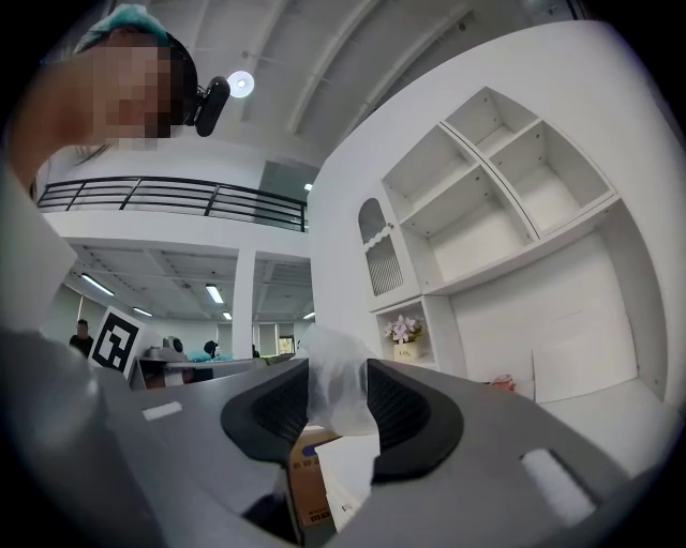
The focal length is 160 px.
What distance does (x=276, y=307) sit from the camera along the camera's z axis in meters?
4.972

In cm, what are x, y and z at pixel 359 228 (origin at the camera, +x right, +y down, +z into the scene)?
(8.5, -27.2, 90.0)

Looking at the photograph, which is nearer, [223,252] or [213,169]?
[223,252]

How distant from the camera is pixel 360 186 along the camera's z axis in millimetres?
1377

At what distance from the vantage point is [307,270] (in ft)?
10.046

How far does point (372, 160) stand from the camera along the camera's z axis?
4.108 ft

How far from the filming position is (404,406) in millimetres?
66

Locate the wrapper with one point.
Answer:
[333, 370]

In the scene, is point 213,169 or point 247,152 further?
point 247,152

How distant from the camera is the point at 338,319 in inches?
58.82

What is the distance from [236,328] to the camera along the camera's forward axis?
4.751ft

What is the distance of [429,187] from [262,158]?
3.954 meters

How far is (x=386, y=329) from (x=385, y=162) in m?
1.222

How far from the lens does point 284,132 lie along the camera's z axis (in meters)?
3.337

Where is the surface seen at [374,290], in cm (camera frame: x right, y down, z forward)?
(14.2, 7.0, 76.0)

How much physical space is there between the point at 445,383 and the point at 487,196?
0.813 m

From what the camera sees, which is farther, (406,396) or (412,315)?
(412,315)

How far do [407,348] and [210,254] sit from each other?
98.55 inches
